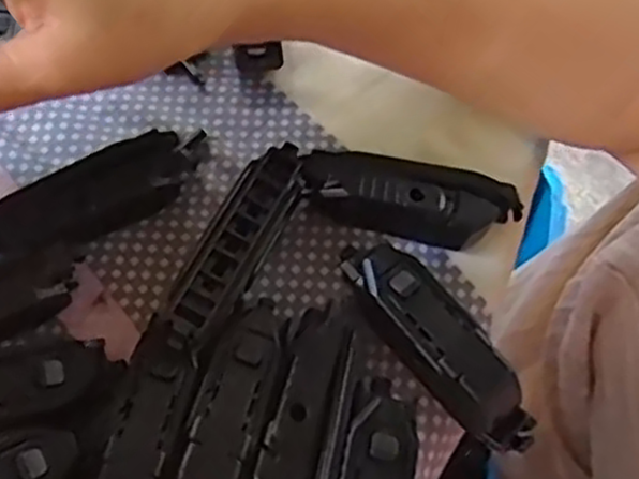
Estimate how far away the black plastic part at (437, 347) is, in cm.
25.9
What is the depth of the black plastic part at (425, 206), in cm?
28.4
